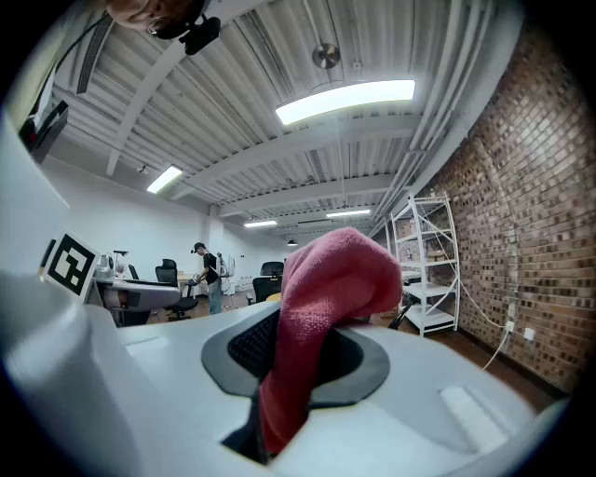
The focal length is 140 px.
Query: Which is nearer in depth, pixel (292,170) or pixel (280,184)?
Result: Pixel (292,170).
Query: By how much does the camera's distance to pixel (218,239) exceed its distance to pixel (263,129) in m?
Result: ~2.38 meters.
Query: From the camera, how far is pixel (195,302) in m?
Result: ~1.88 meters.
